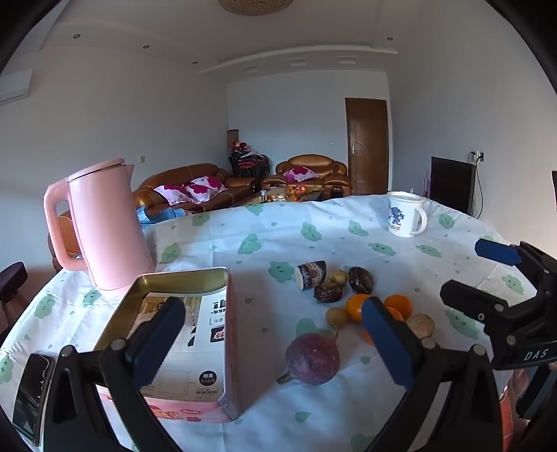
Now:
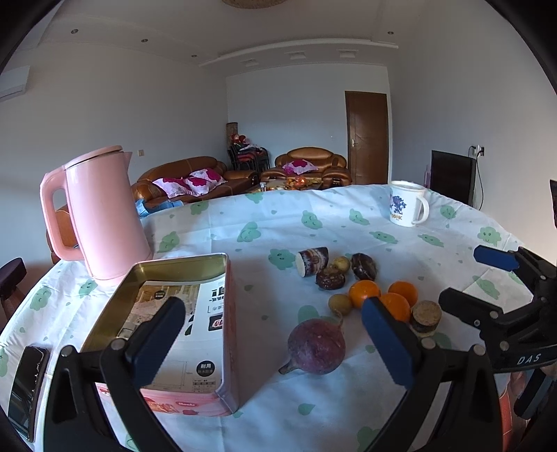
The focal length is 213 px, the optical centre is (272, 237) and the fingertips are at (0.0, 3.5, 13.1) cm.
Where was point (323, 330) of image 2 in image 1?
[320, 344]
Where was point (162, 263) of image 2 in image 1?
[165, 276]
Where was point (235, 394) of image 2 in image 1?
[236, 402]
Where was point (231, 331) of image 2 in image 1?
[232, 343]
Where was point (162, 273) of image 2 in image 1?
[165, 285]
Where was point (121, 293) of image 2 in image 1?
[125, 304]
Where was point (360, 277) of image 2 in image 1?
[356, 290]
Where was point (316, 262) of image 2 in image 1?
[314, 276]
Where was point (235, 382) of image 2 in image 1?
[236, 392]
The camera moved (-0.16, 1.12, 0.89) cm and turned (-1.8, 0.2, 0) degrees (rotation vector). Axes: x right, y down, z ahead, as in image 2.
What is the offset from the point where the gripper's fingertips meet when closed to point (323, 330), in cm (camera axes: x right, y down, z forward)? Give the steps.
Match in image 1: (320, 344)
Lens distortion: too large to triangulate
Depth ≈ 15.4 cm
Right of the camera ≈ 4.1 cm
Down from the camera ≈ 7.4 cm
Offset = (right, down, depth) − fingertips = (4.1, 7.4, 15.4) − (0.0, 3.5, 13.1) = (4.1, 3.9, 2.3) cm
Would closing now pinch that exact spot? no
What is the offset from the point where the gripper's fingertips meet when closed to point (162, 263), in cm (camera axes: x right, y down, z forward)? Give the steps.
Match in image 1: (165, 276)
Lens distortion: too large to triangulate
Depth ≈ 27.7 cm
Right of the camera ≈ -16.0 cm
Down from the camera ≈ 3.7 cm
Offset = (right, down, depth) − fingertips = (-16.0, 3.7, 27.7) − (0.0, 3.5, 13.1) = (-16.0, 0.2, 14.6) cm
Would closing now pinch that exact spot? no
